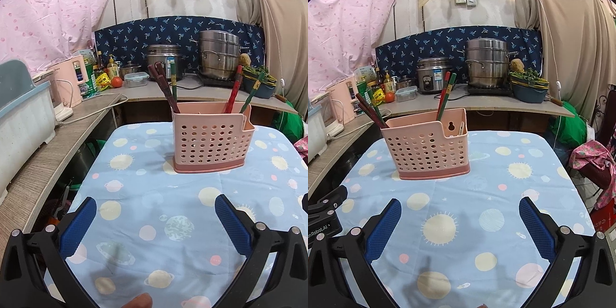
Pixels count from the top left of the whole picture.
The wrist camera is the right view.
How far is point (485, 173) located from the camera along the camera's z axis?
0.358 meters

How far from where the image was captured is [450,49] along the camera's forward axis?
97.1 cm

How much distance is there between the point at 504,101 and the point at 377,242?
82.5 cm

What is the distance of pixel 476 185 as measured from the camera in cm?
32.7

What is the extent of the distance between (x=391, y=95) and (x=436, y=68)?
1.191 ft

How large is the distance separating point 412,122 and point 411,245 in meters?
0.270

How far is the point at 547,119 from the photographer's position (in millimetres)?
809

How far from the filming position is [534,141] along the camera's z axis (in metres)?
0.471

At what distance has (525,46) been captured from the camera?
2.821 ft

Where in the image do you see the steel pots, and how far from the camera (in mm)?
[486, 63], 725 mm

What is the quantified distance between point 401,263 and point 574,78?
1.507 m

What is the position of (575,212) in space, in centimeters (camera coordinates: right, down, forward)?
(25.0, 12.5, 23.2)

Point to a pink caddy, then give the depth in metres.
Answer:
(426,151), 0.313 metres

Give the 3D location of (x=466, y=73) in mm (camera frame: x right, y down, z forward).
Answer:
(41, -695, 1122)

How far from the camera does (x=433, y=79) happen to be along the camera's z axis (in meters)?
0.868

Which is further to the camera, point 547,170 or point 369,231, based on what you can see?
point 547,170

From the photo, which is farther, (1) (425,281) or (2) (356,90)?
(2) (356,90)

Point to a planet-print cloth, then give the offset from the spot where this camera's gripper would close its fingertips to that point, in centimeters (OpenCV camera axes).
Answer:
(459,237), offset (-0.3, 10.5, 10.2)

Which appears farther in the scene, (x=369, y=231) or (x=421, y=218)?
(x=421, y=218)

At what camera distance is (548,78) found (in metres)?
0.923
